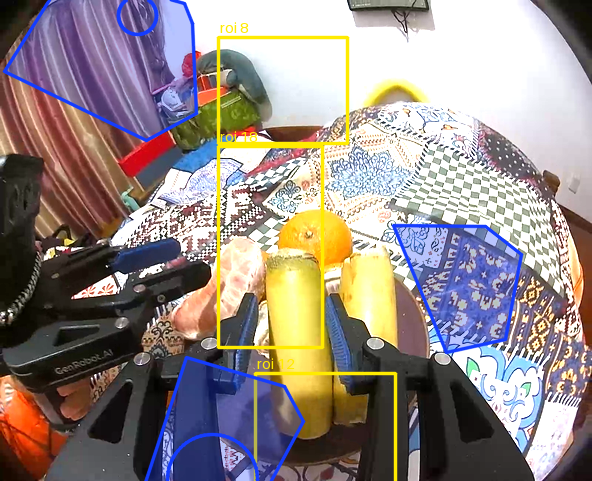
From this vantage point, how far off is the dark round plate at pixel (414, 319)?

5.8 inches

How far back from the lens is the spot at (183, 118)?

49.8 inches

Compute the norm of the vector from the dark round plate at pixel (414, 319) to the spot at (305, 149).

16.2 inches

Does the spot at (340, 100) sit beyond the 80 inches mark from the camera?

no

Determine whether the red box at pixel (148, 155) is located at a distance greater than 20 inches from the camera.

yes

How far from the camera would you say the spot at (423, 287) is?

7.3 inches

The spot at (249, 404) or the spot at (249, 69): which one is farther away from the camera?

the spot at (249, 69)

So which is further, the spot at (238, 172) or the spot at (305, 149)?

the spot at (238, 172)

